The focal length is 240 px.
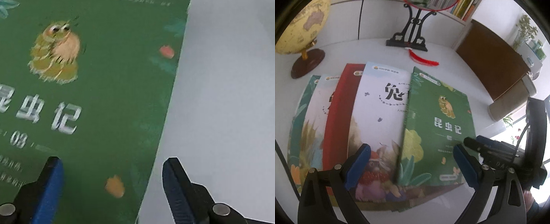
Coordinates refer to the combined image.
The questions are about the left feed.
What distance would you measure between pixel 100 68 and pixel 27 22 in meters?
0.078

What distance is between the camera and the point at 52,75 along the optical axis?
5.62 inches

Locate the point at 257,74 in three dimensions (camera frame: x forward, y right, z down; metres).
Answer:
(0.154, 0.086, -0.025)

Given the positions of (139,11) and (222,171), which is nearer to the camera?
(222,171)

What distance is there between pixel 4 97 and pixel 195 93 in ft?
0.416

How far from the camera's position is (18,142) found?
0.419ft

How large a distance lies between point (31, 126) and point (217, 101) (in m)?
0.118

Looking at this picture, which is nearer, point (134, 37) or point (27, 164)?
point (27, 164)

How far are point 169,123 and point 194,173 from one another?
0.035m

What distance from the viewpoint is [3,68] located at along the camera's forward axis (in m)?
0.147

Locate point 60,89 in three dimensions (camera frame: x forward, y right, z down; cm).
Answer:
(13.9, -4.6, -1.4)

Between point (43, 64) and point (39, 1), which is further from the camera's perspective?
point (39, 1)

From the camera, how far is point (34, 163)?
4.85 inches

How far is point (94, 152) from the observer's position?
12.4 centimetres

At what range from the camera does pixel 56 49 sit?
0.150m

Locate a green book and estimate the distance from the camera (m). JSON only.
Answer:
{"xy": [68, 99], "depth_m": 0.136}

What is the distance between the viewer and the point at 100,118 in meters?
0.131

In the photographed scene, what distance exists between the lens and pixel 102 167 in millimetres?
121
